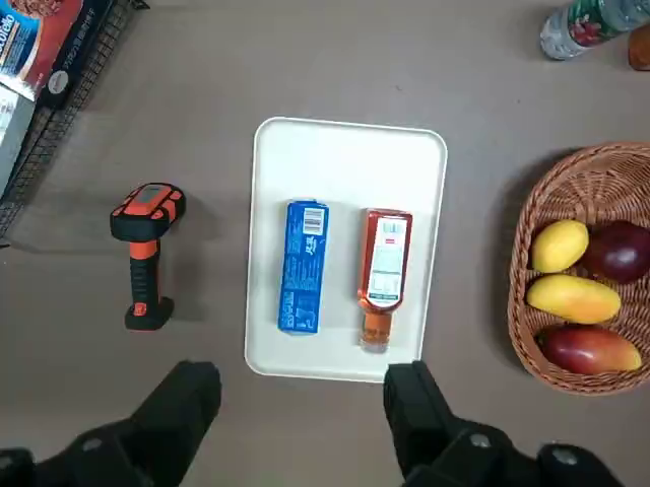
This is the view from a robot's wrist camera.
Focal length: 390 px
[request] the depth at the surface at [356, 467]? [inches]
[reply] around 25.1 inches
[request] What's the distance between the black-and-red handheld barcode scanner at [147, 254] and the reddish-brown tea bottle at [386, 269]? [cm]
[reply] around 30.7 centimetres
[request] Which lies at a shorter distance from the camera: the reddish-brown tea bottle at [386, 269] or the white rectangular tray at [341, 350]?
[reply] the reddish-brown tea bottle
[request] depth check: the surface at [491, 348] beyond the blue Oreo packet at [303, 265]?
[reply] yes
